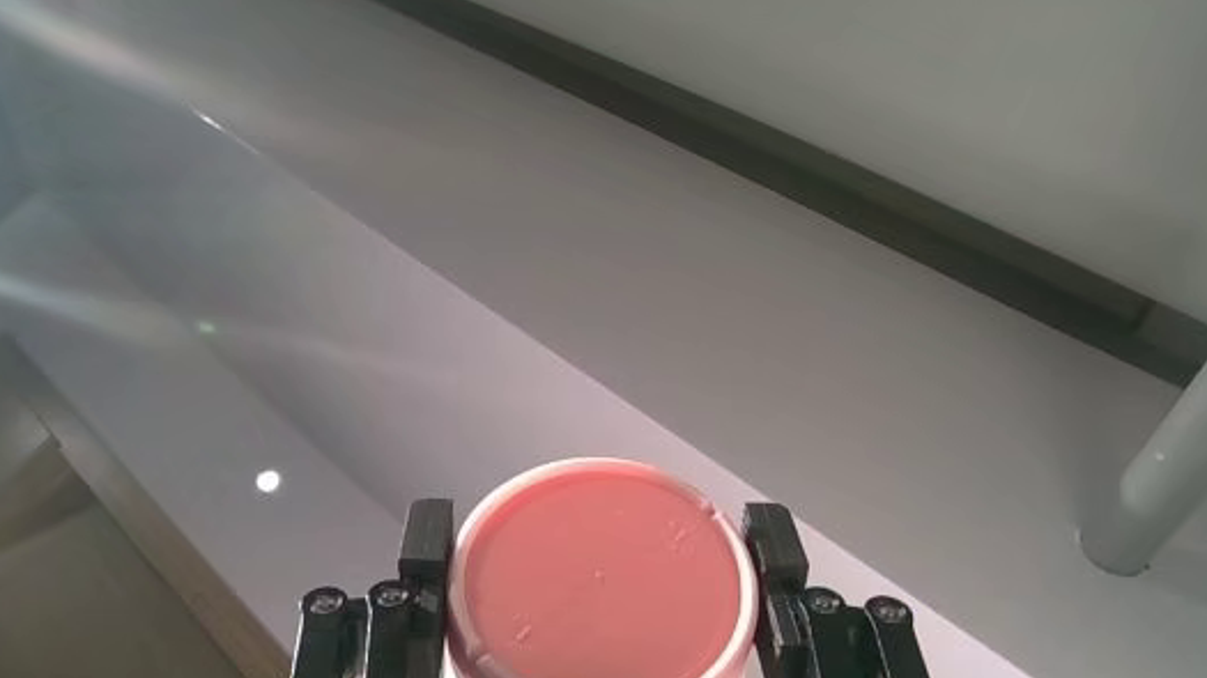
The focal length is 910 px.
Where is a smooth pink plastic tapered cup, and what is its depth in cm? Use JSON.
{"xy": [601, 582], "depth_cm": 15.8}
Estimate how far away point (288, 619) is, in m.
1.253
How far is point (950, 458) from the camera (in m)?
0.728
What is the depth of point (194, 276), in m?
1.439
